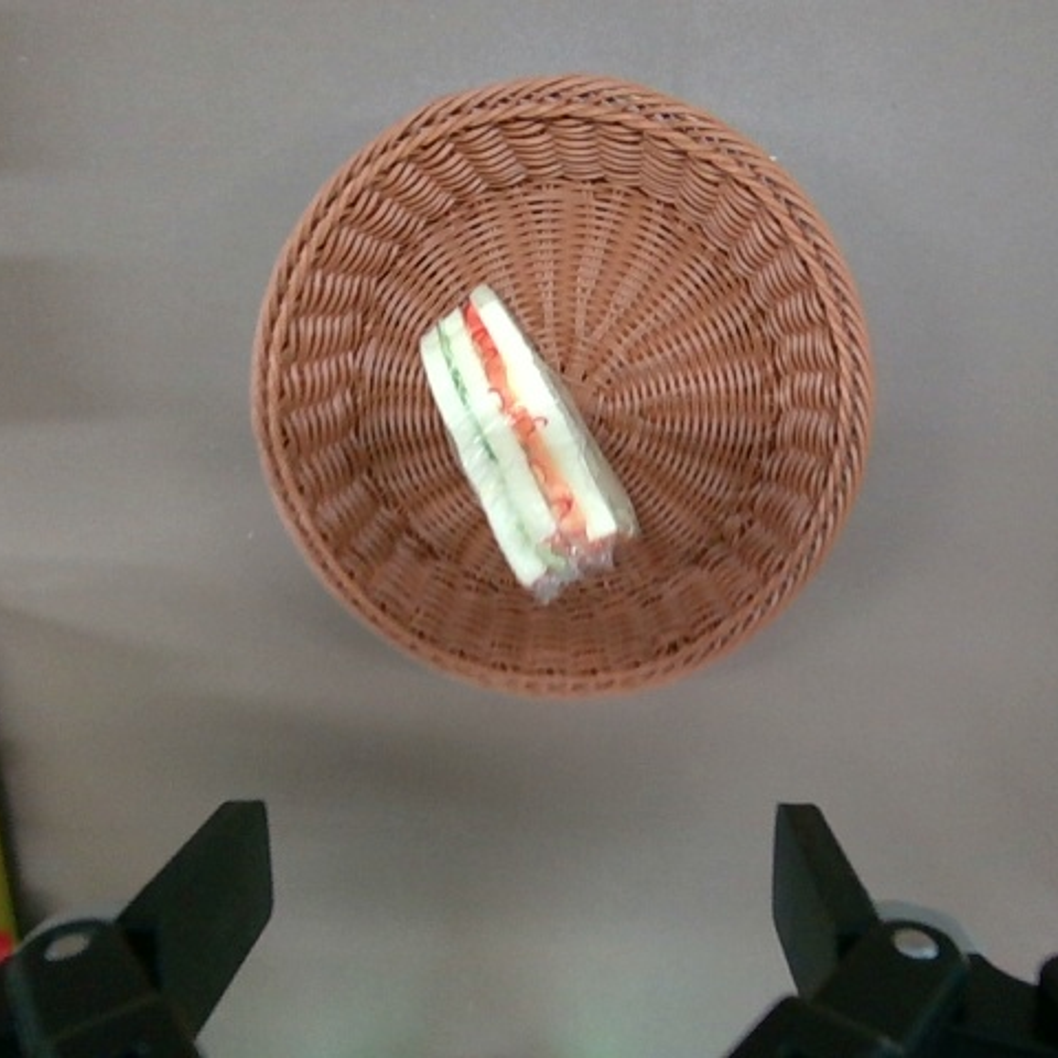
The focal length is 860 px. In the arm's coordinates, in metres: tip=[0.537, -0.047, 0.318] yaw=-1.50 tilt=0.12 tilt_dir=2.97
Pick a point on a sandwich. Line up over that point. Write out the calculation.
Sandwich: pixel (525, 441)
Spot straight below the gripper: (572, 539)
Offset right in the image ≈ -0.021 m
Offset up in the image ≈ 0.035 m
Image right, in the arm's axes = (cos(yaw), sin(yaw)) = (cos(-1.50), sin(-1.50)) = (0.071, -0.997)
Image up, in the arm's axes = (-sin(yaw), cos(yaw)) = (0.997, 0.071)
Move = offset right * image right + offset up * image up = -0.021 * (0.071, -0.997) + 0.035 * (0.997, 0.071) = (0.033, 0.023) m
Goal = tip + move = (0.537, -0.047) + (0.033, 0.023) = (0.570, -0.024) m
Length of the move = sqrt(0.033^2 + 0.023^2) = 0.040 m
Lined up to begin with (within 0.02 m)? 0.040 >= 0.02, so no
